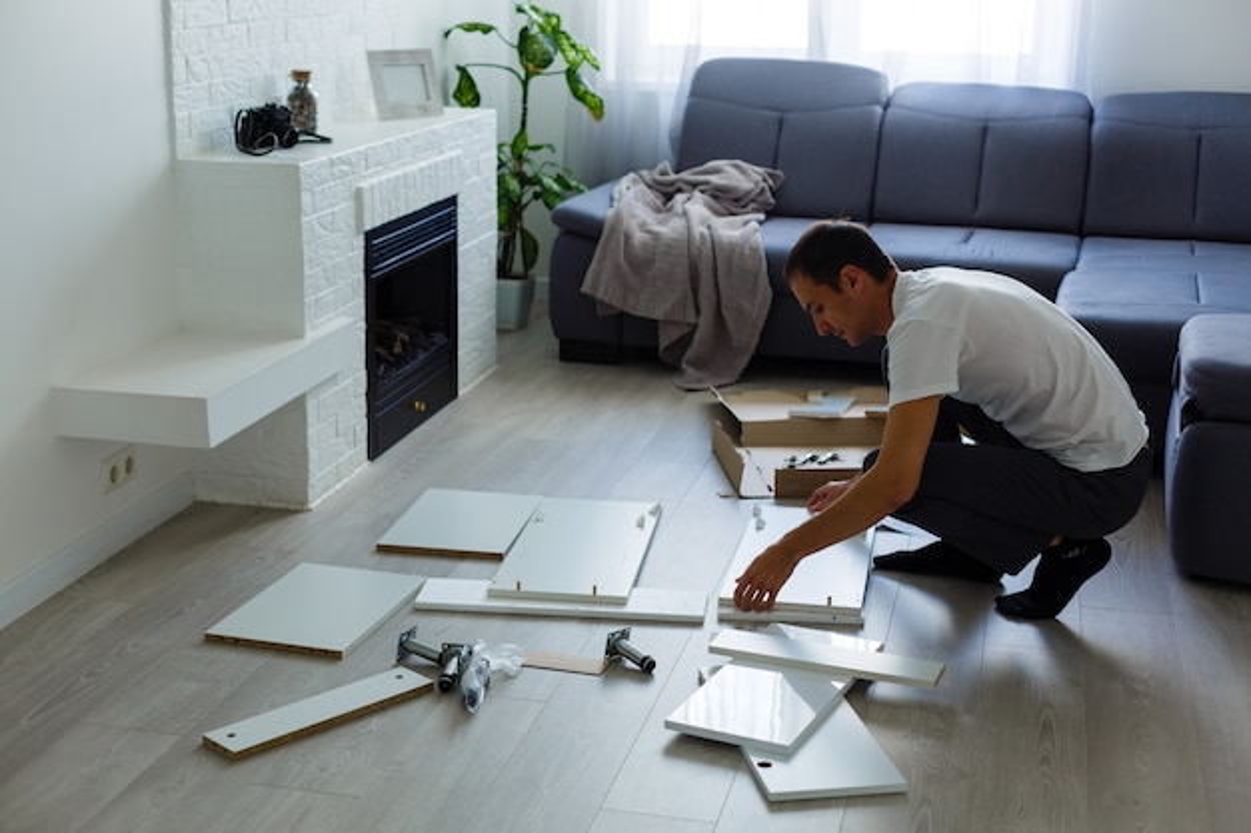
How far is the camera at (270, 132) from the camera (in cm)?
406.6
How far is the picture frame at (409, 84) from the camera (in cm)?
489.8
